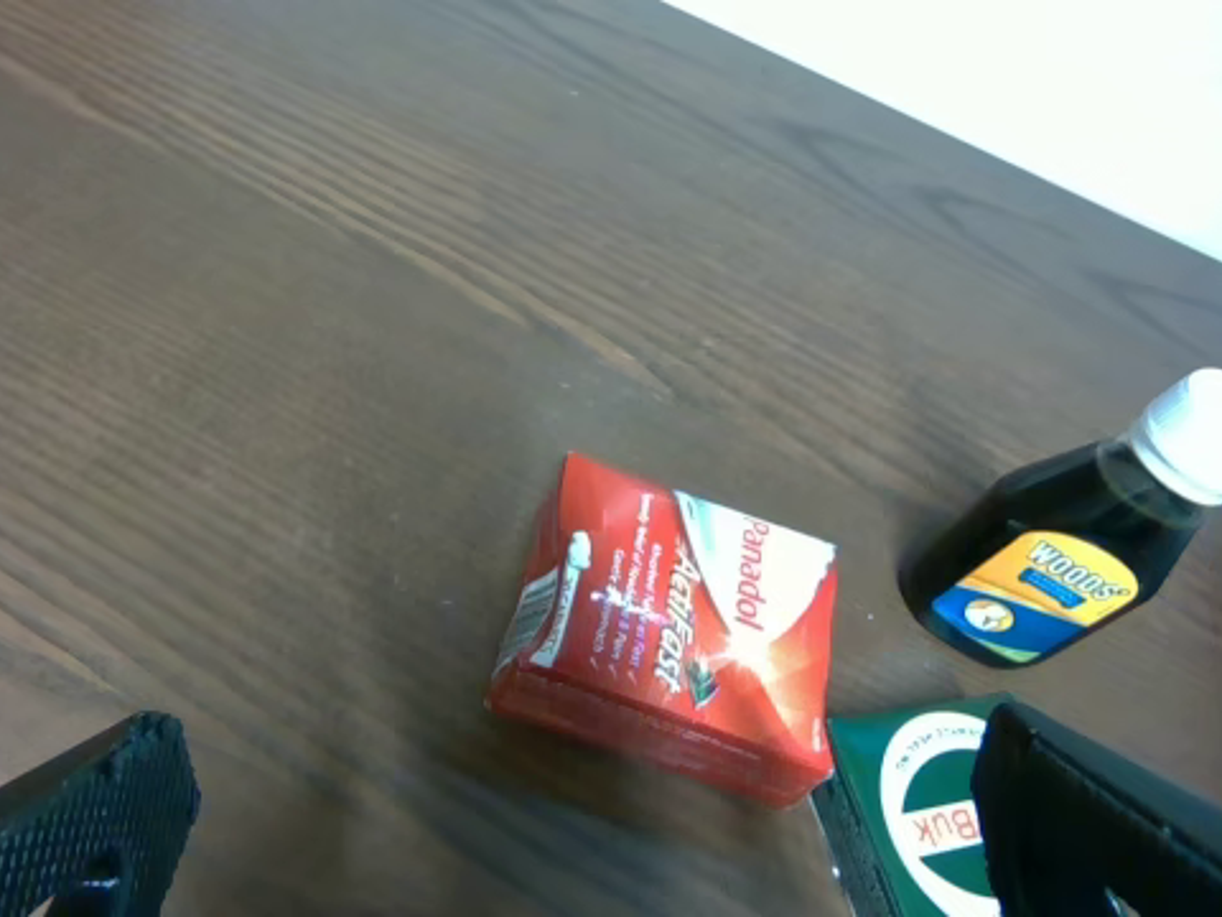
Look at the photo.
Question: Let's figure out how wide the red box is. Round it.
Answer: 3 inches

